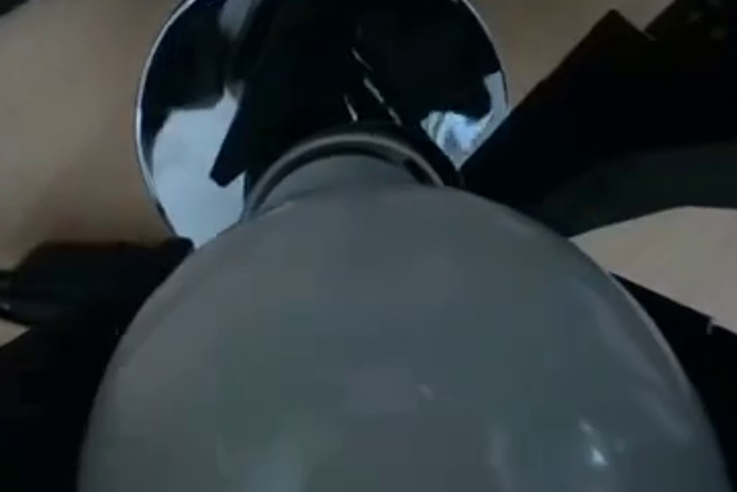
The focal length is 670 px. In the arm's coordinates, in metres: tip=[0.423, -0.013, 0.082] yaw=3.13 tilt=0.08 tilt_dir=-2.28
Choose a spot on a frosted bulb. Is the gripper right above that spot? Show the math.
Frosted bulb: at (384, 331)
Spot straight below the gripper: (313, 138)
Gap right in the image ≈ -0.005 m, ignoring height (the point only appears right of the landing spot because of the viewpoint)
Gap up in the image ≈ 0.020 m, ignoring height (the point only appears below the landing spot because of the viewpoint)
Image right, in the arm's axes = (cos(yaw), sin(yaw)) = (cos(3.13), sin(3.13)) = (-1.000, 0.012)
Image up, in the arm's axes = (-sin(yaw), cos(yaw)) = (-0.012, -1.000)
Move = gap right × image right + gap up × image up = -0.005 × (-1.000, 0.012) + 0.020 × (-0.012, -1.000) = (0.005, -0.020) m
Goal = tip + move = (0.423, -0.013) + (0.005, -0.020) = (0.428, -0.033) m
Distance to move = √(0.005² + (-0.020)²) = 0.021 m
Lined up (within 0.02 m)? 0.021 ≥ 0.02, so no
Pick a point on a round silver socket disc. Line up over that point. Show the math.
Round silver socket disc: at (190, 86)
Spot straight below the gripper: (313, 138)
Gap right in the image ≈ -0.032 m
Gap up in the image ≈ 0.016 m
Image right, in the arm's axes = (cos(yaw), sin(yaw)) = (cos(3.13), sin(3.13)) = (-1.000, 0.012)
Image up, in the arm's axes = (-sin(yaw), cos(yaw)) = (-0.012, -1.000)
Move = gap right × image right + gap up × image up = -0.032 × (-1.000, 0.012) + 0.016 × (-0.012, -1.000) = (0.032, -0.016) m
Goal = tip + move = (0.423, -0.013) + (0.032, -0.016) = (0.455, -0.029) m
Distance to move = √(0.032² + (-0.016)²) = 0.036 m
Lined up before the move (within 0.02 m)? 0.036 ≥ 0.02, so no
